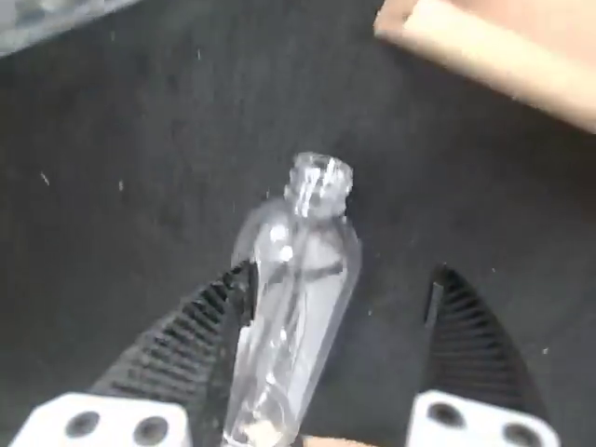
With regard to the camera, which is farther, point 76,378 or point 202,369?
point 76,378

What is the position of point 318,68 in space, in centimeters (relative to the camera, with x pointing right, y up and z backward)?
(0.8, 4.9, -13.7)

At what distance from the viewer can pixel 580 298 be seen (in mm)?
167

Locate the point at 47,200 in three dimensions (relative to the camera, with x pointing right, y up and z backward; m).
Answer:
(-0.093, 0.007, -0.162)

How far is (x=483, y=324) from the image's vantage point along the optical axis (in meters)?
0.101

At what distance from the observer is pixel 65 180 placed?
158 millimetres

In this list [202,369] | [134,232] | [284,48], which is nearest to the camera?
[202,369]

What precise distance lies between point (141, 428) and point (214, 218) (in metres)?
0.094

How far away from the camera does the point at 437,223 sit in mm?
157

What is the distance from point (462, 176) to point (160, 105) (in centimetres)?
10.7

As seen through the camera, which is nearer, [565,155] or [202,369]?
[202,369]

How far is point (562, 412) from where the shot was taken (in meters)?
0.188

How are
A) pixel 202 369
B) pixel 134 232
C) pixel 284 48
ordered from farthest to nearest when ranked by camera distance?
pixel 134 232
pixel 284 48
pixel 202 369

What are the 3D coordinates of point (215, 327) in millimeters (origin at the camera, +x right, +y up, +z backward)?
(-19, -26, -103)

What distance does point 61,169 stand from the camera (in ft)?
0.513

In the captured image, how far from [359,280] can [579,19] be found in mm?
111

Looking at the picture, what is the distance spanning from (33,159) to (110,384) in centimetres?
10.7

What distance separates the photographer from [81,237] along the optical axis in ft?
0.547

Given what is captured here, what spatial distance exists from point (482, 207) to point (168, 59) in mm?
120

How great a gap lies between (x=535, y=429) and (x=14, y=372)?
21.5cm

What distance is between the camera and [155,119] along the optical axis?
0.147 meters

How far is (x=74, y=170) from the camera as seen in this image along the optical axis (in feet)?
0.512

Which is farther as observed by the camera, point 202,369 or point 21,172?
point 21,172
